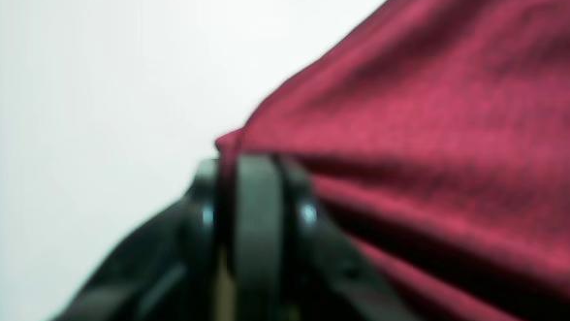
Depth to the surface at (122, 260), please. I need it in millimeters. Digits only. 87
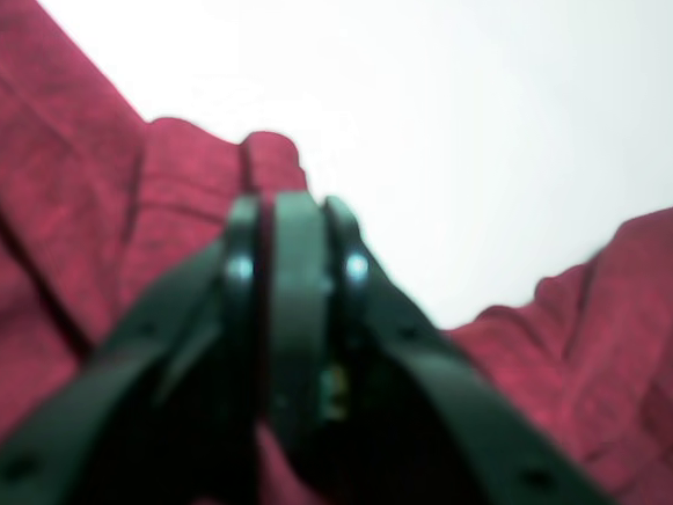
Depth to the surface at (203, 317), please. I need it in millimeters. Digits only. 90
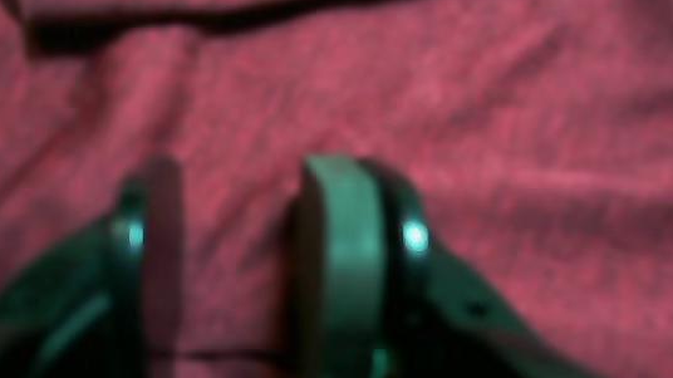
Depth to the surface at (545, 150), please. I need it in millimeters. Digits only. 139
